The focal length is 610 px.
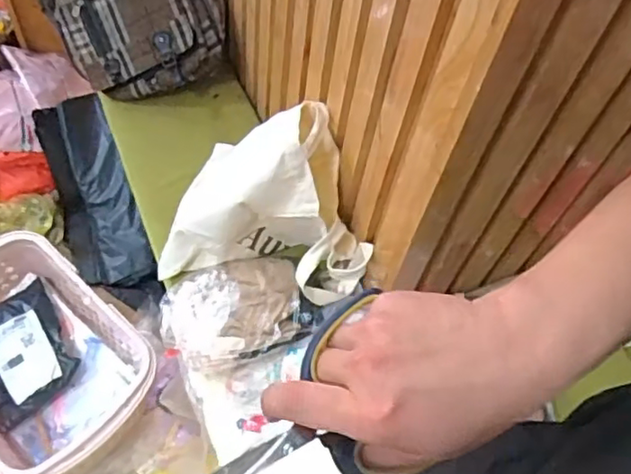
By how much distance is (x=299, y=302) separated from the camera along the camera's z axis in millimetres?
906

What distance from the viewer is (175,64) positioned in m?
1.070

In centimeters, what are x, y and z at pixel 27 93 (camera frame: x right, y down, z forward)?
(-66.3, -32.9, 132.3)

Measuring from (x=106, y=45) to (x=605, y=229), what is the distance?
0.985 m

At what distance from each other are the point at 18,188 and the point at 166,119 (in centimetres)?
41.9

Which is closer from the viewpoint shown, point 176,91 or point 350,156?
point 350,156

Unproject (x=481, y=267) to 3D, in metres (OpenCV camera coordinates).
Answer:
(0.264, 0.046, 1.022)

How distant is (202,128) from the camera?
116.6 cm

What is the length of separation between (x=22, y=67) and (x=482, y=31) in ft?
3.872

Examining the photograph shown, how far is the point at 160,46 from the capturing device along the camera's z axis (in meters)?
1.082

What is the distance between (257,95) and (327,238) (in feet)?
1.283

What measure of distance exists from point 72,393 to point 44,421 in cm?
6.6

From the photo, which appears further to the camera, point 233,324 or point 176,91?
point 176,91

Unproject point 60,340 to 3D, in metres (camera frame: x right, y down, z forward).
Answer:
(-0.477, 0.192, 1.117)

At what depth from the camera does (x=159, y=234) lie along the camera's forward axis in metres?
1.103

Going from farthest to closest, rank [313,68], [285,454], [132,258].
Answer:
[132,258] > [313,68] > [285,454]

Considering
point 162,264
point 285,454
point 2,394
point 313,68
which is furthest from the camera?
point 2,394

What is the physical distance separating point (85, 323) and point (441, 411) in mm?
978

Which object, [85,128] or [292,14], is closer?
[292,14]

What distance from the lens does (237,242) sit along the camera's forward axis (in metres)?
0.951

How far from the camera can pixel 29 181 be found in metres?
1.297

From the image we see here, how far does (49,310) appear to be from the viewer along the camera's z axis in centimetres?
113.4

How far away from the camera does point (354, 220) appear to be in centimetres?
91.6
